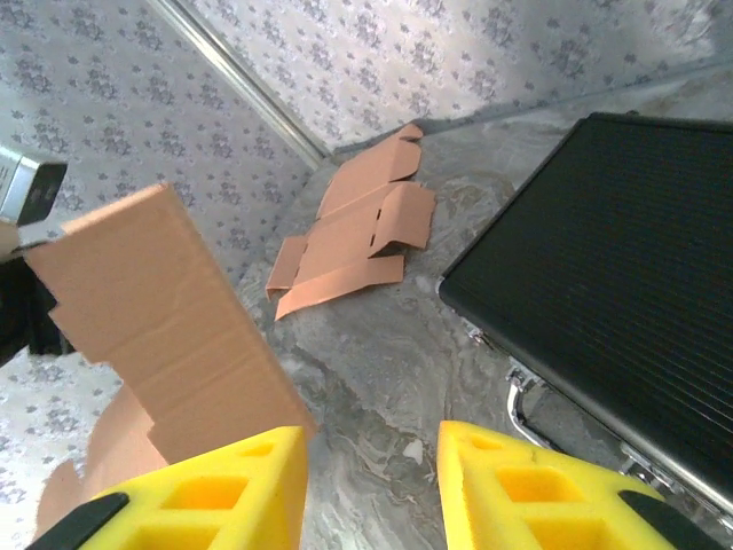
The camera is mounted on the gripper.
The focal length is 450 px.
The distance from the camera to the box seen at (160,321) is 13.4 cm.
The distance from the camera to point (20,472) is 66.4 cm.
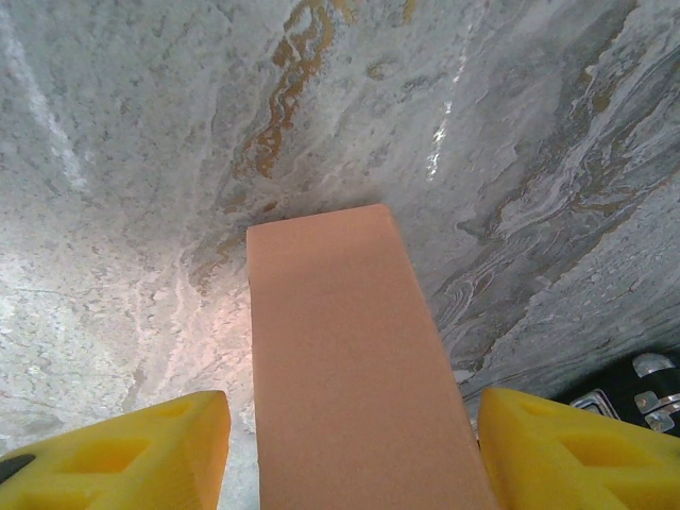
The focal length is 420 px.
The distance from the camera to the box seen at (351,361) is 8.4 cm.
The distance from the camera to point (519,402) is 8.0 cm.
